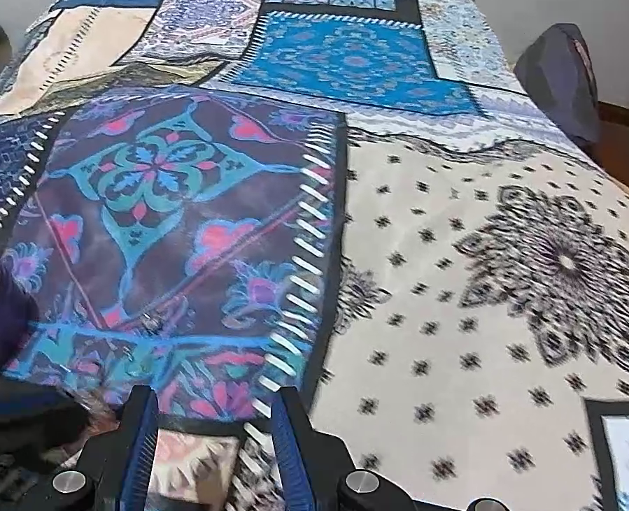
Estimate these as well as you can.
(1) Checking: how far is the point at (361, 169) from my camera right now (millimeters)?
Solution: Roughly 231 mm.
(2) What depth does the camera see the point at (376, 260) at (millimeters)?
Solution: It's roughly 197 mm from the lens.
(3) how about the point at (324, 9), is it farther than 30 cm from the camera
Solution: yes
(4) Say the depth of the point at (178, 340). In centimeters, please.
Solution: About 18.3 cm.
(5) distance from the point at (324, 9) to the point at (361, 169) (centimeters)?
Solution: Estimated: 44.9 cm.
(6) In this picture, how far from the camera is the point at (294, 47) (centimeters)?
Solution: That's 50.7 cm.
